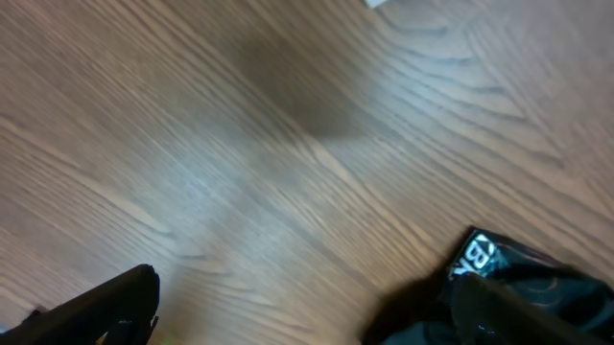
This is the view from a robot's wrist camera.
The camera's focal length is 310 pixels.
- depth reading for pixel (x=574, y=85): 22.2 cm
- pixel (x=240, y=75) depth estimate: 23.5 cm
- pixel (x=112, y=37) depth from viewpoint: 23.0 cm
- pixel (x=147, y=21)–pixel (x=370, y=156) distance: 19.5 cm
